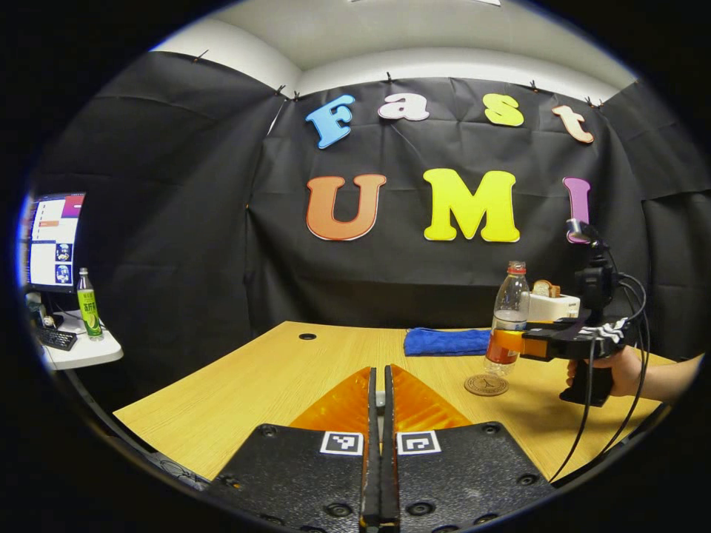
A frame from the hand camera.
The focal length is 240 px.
Comparing point (421, 149) and point (260, 154), the smaller distance from the camera belongs to point (421, 149).
Of point (504, 162) and point (562, 338), the one nearer the lens is point (562, 338).
Point (552, 243) sits 59.9cm from the camera.
Of point (500, 419) and point (566, 185), the shallower in depth is point (500, 419).
